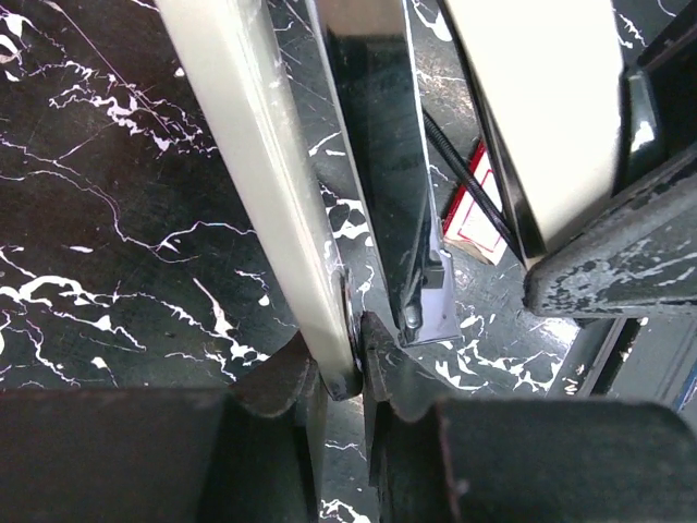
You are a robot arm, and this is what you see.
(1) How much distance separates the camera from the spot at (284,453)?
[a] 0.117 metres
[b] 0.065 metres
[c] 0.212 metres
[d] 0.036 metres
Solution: b
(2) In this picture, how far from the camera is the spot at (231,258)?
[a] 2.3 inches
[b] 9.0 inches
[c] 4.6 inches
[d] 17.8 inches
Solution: b
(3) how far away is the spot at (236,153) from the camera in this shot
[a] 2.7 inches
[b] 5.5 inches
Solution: a
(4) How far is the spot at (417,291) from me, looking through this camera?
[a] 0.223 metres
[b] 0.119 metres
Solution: b
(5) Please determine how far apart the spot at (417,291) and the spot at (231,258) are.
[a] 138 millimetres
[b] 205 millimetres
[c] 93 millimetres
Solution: a
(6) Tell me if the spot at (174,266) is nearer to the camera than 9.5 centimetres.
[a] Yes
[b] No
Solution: b
